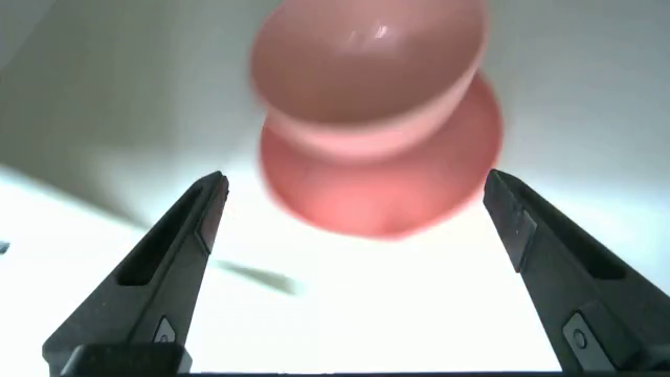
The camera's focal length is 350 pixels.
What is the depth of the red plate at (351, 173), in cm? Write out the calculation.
Real size ≈ 14.6 cm
Opposite edges: (270, 191), (500, 142)
Size in the image = √((500 - 270)² + (191 - 142)²) = 235 px
Distance = focal length × real size / size in the image = 350 × 14.6 / 235 = 21.7 cm
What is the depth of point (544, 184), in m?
0.194
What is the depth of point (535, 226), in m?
0.096
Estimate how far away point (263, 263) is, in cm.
22.6
